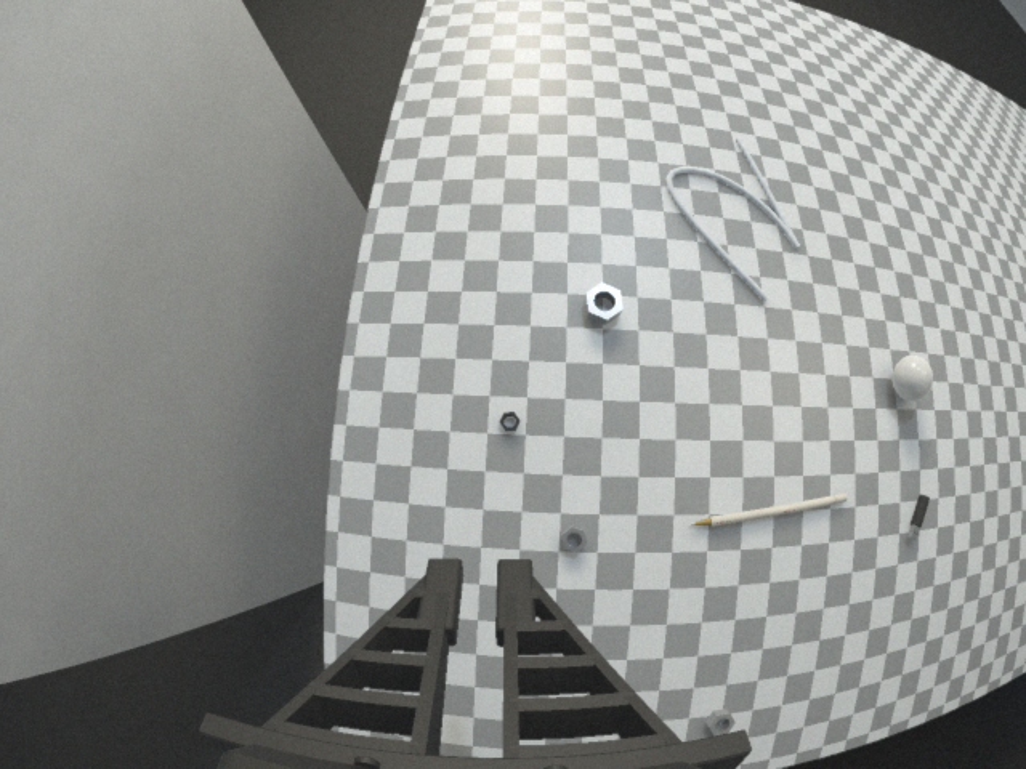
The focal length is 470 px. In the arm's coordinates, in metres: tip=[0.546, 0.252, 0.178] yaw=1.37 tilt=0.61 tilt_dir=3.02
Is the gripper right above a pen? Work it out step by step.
Pen: pixel (771, 511)
Spot straight below the gripper: (514, 521)
Offset right in the image ~ 0.192 m
Offset up in the image ~ -0.003 m
Image right, in the arm's axes = (cos(yaw), sin(yaw)) = (cos(1.37), sin(1.37)) = (0.199, 0.980)
Image up, in the arm's axes = (-sin(yaw), cos(yaw)) = (-0.980, 0.199)
Move = offset right * image right + offset up * image up = 0.192 * (0.199, 0.980) + (-0.003) * (-0.980, 0.199) = (0.041, 0.188) m
Target = tip + move = (0.546, 0.252) + (0.041, 0.188) = (0.587, 0.440) m
Distance to move = sqrt(0.041**2 + 0.188**2) = 0.192 m
Lined up (within 0.02 m)? 0.192 >= 0.02, so no
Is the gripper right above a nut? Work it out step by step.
Nut: pixel (582, 539)
Spot straight below the gripper: (514, 521)
Offset right in the image ~ 0.047 m
Offset up in the image ~ -0.012 m
Image right, in the arm's axes = (cos(yaw), sin(yaw)) = (cos(1.37), sin(1.37)) = (0.199, 0.980)
Image up, in the arm's axes = (-sin(yaw), cos(yaw)) = (-0.980, 0.199)
Move = offset right * image right + offset up * image up = 0.047 * (0.199, 0.980) + (-0.012) * (-0.980, 0.199) = (0.021, 0.044) m
Target = tip + move = (0.546, 0.252) + (0.021, 0.044) = (0.567, 0.296) m
Distance to move = sqrt(0.021**2 + 0.044**2) = 0.049 m
Lined up (within 0.02 m)? 0.049 >= 0.02, so no
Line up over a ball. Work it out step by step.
Ball: pixel (912, 378)
Spot straight below the gripper: (514, 521)
Offset right in the image ~ 0.333 m
Offset up in the image ~ 0.090 m
Image right, in the arm's axes = (cos(yaw), sin(yaw)) = (cos(1.37), sin(1.37)) = (0.199, 0.980)
Image up, in the arm's axes = (-sin(yaw), cos(yaw)) = (-0.980, 0.199)
Move = offset right * image right + offset up * image up = 0.333 * (0.199, 0.980) + 0.090 * (-0.980, 0.199) = (-0.022, 0.344) m
Target = tip + move = (0.546, 0.252) + (-0.022, 0.344) = (0.524, 0.596) m
Distance to move = sqrt((-0.022)**2 + 0.344**2) = 0.345 m
Lined up to begin with (within 0.02 m)? 0.345 >= 0.02, so no
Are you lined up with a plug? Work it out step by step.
Plug: pixel (917, 516)
Spot straight below the gripper: (514, 521)
Offset right in the image ~ 0.348 m
Offset up in the image ~ -0.026 m
Image right, in the arm's axes = (cos(yaw), sin(yaw)) = (cos(1.37), sin(1.37)) = (0.199, 0.980)
Image up, in the arm's axes = (-sin(yaw), cos(yaw)) = (-0.980, 0.199)
Move = offset right * image right + offset up * image up = 0.348 * (0.199, 0.980) + (-0.026) * (-0.980, 0.199) = (0.095, 0.336) m
Target = tip + move = (0.546, 0.252) + (0.095, 0.336) = (0.641, 0.588) m
Distance to move = sqrt(0.095**2 + 0.336**2) = 0.349 m
Lined up (within 0.02 m)? 0.349 >= 0.02, so no
